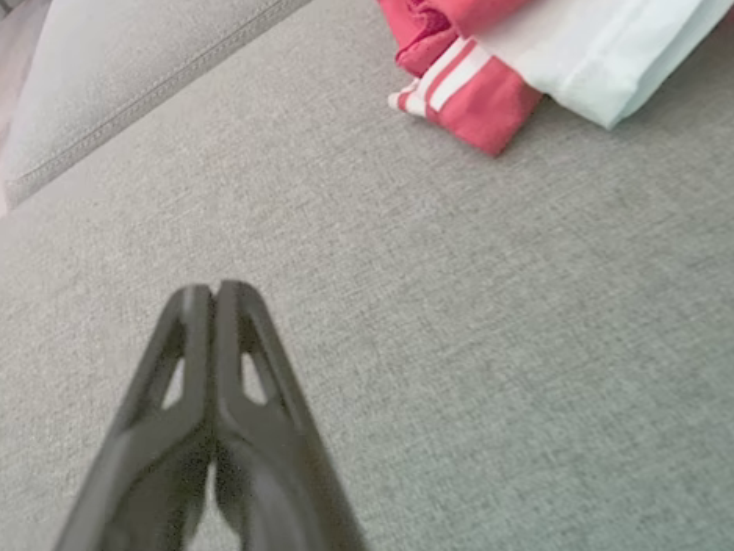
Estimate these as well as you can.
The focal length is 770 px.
(1) Tell me the distance from the viewpoint to the spot at (318, 525). A rough figure will do. Reply in plain English.
Solution: The depth is 67 millimeters.
(2) Given 180 millimeters, is the spot at (96, 224) nearer the camera than that?
Solution: No.
(3) Let me check the distance from the spot at (96, 224) to the spot at (176, 243). A rough figure will do. Reply in plain English.
Solution: Around 69 millimeters.
(4) How much is the distance from the spot at (277, 511) to the spot at (318, 525)? A rough figure will do. Reply in plain English.
Solution: It's about 4 millimeters.
(5) distance from camera to the spot at (316, 96)? A rough figure will do. Reply in plain English.
Solution: It's 322 millimeters away.
(6) From the camera's viewpoint, is the spot at (277, 511) closer in than the spot at (5, 542)?
Solution: Yes.
